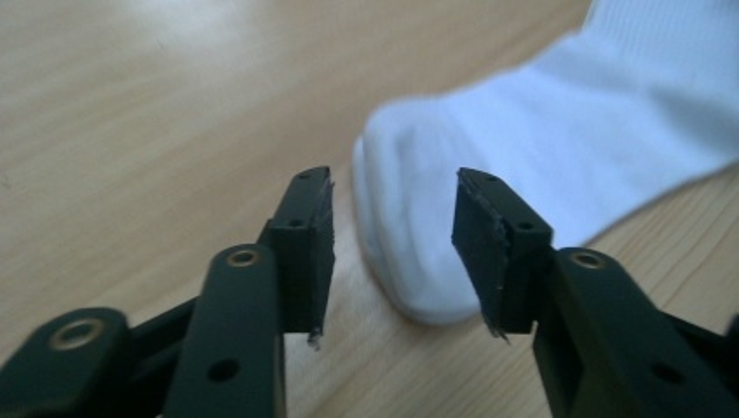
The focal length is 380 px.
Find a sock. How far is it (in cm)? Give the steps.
Location: (602, 126)
Opposite edges: (516, 69), (607, 226)
Span in the image = √((607 - 516)² + (226 - 69)²) = 181 px
Actual span ≈ 8.6 cm
Distance = focal length · actual span / span in the image = 380 · 8.6 / 181 = 18.1 cm
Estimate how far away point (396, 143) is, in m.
0.158
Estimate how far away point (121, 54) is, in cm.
18.9
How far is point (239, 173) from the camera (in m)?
0.161
